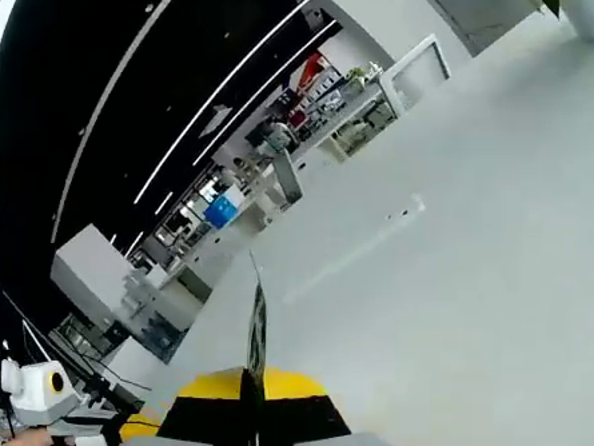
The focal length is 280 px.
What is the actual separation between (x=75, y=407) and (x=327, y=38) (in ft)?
19.658

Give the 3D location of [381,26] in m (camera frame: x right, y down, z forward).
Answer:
(0.770, -1.654, 1.875)

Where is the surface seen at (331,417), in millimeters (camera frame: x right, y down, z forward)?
(12, 57, 69)

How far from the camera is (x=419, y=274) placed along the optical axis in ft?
0.947

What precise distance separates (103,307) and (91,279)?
0.470 m

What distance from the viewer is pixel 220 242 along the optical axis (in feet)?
9.142

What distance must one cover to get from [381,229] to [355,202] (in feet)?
0.603

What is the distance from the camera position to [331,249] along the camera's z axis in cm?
52.0

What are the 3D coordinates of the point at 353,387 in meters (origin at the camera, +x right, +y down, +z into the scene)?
(0.058, 0.153, 0.229)

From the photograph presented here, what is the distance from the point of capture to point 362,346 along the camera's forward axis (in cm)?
26.7

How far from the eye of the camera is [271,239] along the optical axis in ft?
2.991

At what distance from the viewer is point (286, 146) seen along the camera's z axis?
5.423m

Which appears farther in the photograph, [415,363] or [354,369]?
[354,369]

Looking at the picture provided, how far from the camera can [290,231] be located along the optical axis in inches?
32.68

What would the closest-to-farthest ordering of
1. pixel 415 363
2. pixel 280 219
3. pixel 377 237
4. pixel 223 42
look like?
pixel 415 363
pixel 377 237
pixel 280 219
pixel 223 42

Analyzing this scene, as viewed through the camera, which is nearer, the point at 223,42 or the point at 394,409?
the point at 394,409

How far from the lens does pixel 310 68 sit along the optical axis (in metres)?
5.141

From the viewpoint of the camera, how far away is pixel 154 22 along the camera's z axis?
71.46 inches

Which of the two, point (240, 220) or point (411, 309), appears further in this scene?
point (240, 220)

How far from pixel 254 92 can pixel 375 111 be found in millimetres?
2737

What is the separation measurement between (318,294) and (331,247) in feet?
0.402

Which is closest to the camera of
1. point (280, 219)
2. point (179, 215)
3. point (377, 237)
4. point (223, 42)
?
point (377, 237)

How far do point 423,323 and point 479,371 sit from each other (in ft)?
0.273
